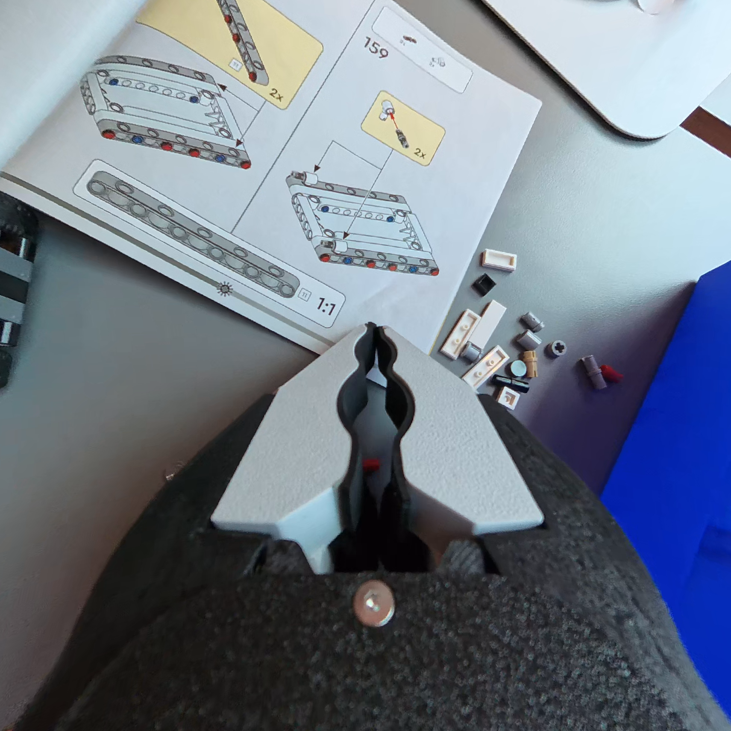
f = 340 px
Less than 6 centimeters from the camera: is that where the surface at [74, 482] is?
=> No
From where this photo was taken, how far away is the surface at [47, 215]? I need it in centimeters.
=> Around 15.1 centimeters.
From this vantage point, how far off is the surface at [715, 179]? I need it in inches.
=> Maybe 7.2 inches.
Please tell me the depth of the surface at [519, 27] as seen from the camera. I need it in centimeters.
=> About 18.4 centimeters from the camera.
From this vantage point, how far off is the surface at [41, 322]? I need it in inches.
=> 5.7 inches or so.
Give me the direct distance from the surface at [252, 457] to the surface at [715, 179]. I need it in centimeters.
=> Best guess: 27.6 centimeters.
